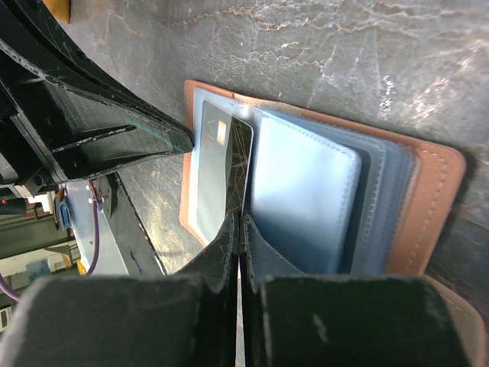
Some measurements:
the card holder at (304, 173) horizontal side vs hand: right
range to the card holder at (304, 173): 108 millimetres
